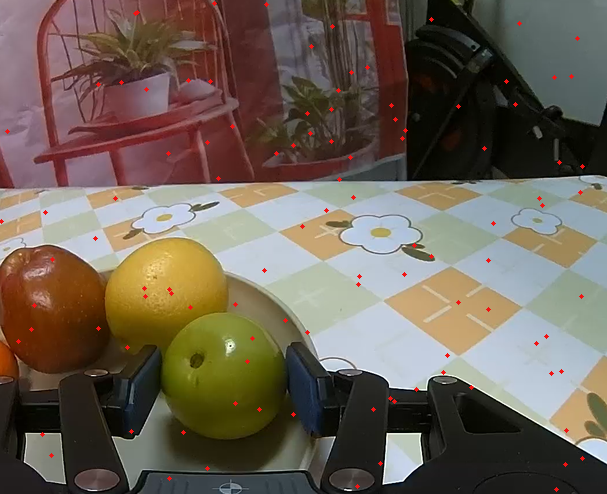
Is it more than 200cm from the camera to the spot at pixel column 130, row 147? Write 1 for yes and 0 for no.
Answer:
0
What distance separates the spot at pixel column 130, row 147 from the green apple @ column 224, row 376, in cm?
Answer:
83.9cm
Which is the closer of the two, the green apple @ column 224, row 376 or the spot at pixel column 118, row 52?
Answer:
The green apple @ column 224, row 376
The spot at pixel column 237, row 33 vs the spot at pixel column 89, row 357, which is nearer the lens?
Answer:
The spot at pixel column 89, row 357
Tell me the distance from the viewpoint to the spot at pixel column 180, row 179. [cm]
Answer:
92.8cm
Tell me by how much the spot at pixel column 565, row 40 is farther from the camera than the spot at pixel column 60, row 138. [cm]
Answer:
19.4cm
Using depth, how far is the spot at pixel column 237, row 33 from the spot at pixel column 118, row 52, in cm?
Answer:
26.5cm
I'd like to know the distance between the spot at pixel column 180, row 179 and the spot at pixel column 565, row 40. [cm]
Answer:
111.8cm
